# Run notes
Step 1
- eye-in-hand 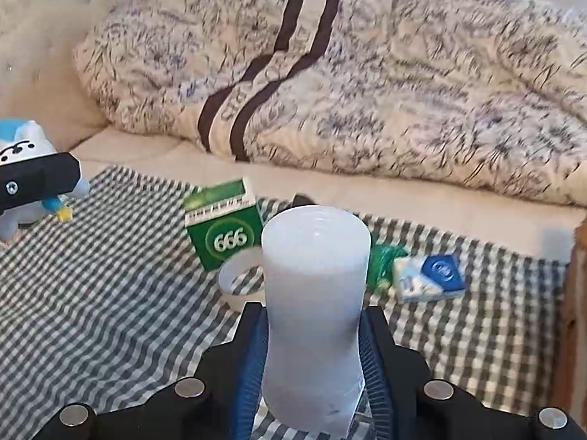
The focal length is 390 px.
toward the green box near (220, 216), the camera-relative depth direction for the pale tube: farther
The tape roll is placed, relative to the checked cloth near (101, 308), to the right in this shot.
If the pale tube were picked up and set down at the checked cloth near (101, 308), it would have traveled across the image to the left.
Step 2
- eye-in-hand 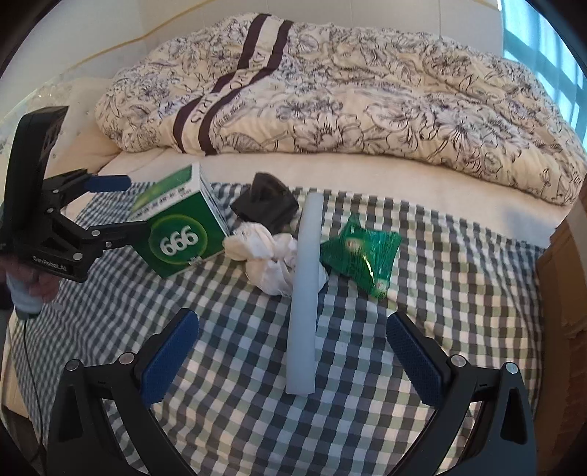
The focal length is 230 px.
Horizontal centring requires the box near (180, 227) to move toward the right.
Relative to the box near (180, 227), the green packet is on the right in the image.
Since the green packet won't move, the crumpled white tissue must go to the right in the image to meet it.
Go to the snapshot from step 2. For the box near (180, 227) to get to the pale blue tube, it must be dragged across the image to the right.
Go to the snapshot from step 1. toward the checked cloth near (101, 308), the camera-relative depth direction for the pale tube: farther
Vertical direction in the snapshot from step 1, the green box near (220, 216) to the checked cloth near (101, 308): down.
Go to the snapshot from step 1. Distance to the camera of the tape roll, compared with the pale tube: farther.
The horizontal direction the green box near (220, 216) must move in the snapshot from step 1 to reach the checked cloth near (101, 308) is left.
